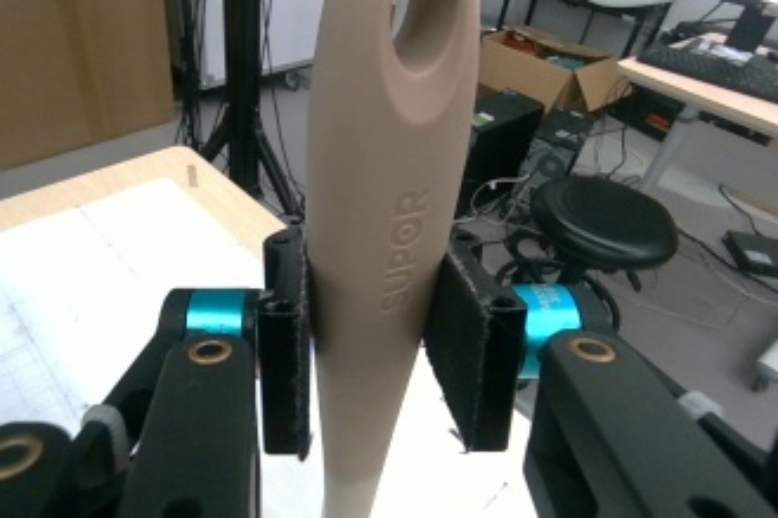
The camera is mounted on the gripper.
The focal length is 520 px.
As the camera sees it, on which side, right or left, is the black stool seen at (606, 218) free to be touched without a sideways swipe also catching the beige handle seen at (386, 202)?
(A) left
(B) right
=> B
With a barrier placed midway between the beige handle seen at (386, 202) and the black stool seen at (606, 218), which side of it in the image, right or left, would the arm reach to grab the beige handle seen at (386, 202)?
(A) left
(B) right
=> A
Is `depth(the black stool seen at (606, 218)) - depth(the beige handle seen at (386, 202))` negative or positive?
(A) positive
(B) negative
=> A
